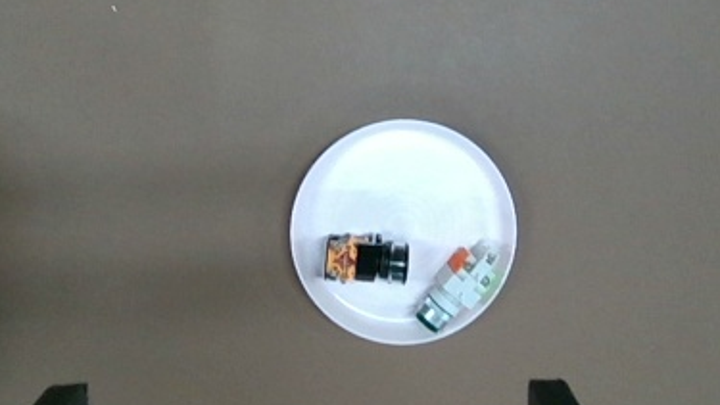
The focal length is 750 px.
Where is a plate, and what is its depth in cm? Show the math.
Location: (415, 181)
Endpoints: (290, 232), (515, 232)
Apparent span = 515 − 290 = 225 px
True span ≈ 18.5 cm
Distance = focal length × true span ÷ apparent span = 750 × 18.5 ÷ 225 = 61.7 cm
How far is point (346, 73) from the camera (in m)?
0.615
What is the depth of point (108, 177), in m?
0.611
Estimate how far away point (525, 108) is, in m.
0.621
